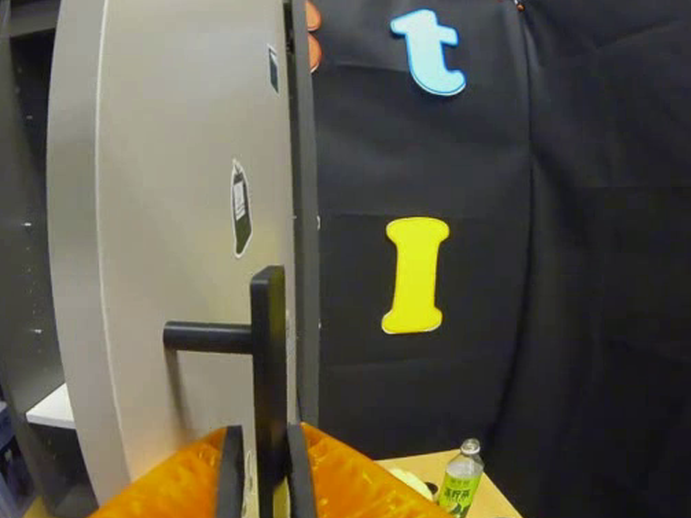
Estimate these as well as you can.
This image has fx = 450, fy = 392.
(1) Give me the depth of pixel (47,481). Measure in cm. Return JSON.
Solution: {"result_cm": 44.2}
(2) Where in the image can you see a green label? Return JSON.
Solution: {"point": [460, 477]}
